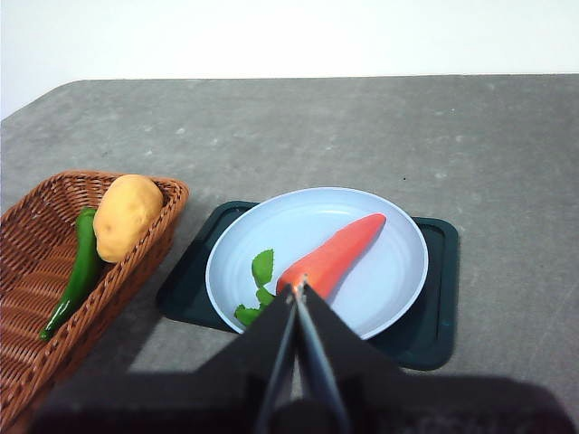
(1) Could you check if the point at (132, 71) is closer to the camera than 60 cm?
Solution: No.
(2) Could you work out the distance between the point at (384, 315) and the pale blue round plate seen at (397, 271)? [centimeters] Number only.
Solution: 5.4
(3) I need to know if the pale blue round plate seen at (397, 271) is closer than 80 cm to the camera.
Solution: Yes.
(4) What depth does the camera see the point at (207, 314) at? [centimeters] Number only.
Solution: 36.9
